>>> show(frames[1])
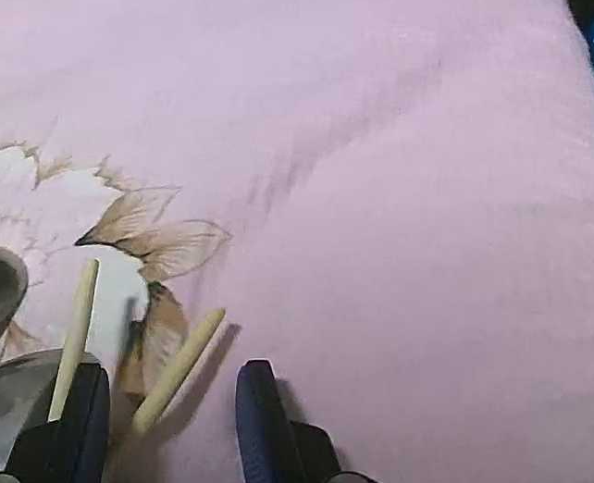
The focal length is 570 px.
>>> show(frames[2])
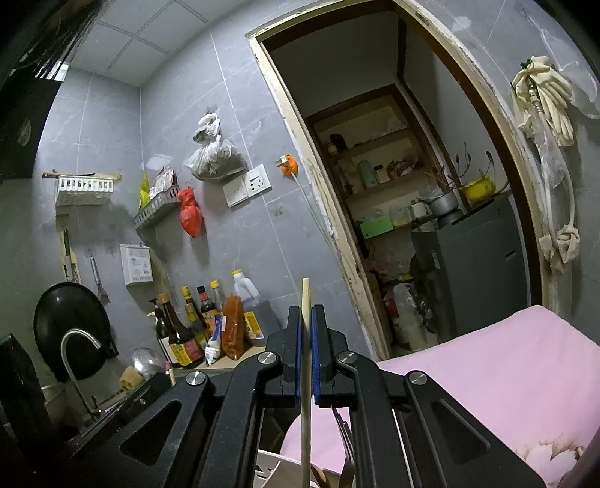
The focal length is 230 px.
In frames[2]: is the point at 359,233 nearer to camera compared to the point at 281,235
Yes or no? no
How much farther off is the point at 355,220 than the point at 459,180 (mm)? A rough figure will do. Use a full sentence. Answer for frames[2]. Subtracting the depth of the point at 459,180 from that of the point at 355,220 gives 506 mm.
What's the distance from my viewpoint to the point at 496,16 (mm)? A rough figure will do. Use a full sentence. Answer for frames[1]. In camera coordinates, the point at 496,16 has a depth of 201 mm.
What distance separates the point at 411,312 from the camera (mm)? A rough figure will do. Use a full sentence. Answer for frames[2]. Along the camera's viewing axis, the point at 411,312 is 1454 mm out.
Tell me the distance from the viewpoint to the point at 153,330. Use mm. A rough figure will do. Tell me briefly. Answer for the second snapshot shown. The point at 153,330 is at a depth of 757 mm.
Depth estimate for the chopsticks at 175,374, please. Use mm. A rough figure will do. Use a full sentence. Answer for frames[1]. The range from the camera to the chopsticks at 175,374 is 129 mm.
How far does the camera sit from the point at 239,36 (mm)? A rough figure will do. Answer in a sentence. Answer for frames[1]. The distance between the camera and the point at 239,36 comes out to 209 mm.
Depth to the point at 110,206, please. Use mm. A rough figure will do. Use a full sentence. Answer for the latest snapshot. In camera coordinates, the point at 110,206 has a depth of 711 mm.
